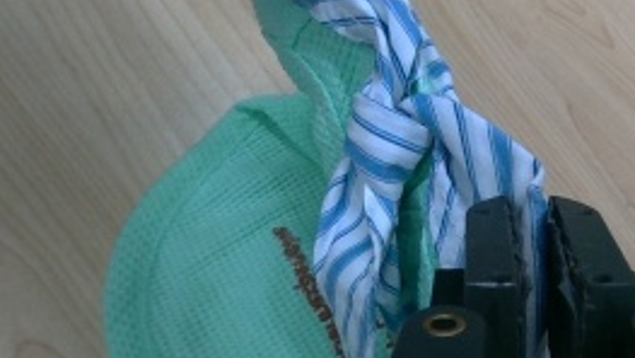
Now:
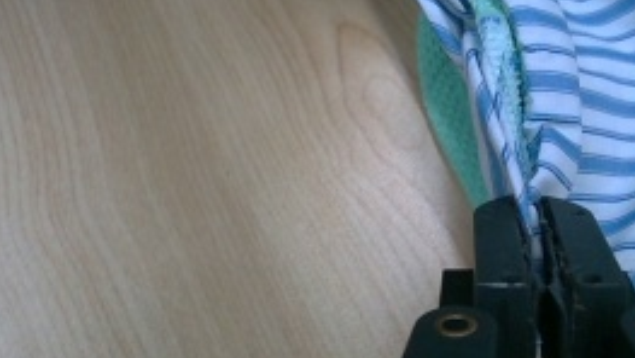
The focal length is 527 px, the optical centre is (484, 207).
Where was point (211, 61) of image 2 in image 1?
out of view
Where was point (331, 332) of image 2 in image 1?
out of view
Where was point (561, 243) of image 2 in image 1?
on the gripper
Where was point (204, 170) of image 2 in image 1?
out of view
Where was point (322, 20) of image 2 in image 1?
[1, 343]
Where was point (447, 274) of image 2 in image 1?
on the gripper
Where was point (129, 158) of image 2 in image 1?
out of view
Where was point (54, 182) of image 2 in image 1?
out of view
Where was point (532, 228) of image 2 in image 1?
on the gripper
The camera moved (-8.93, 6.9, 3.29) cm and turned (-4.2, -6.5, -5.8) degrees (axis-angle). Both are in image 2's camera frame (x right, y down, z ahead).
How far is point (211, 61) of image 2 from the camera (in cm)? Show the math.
Match in image 1: out of view, so can't triangulate
Depth by eye ≈ 14.1 cm
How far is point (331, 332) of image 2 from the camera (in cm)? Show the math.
Match in image 1: out of view, so can't triangulate
Depth by eye ≈ 12.0 cm
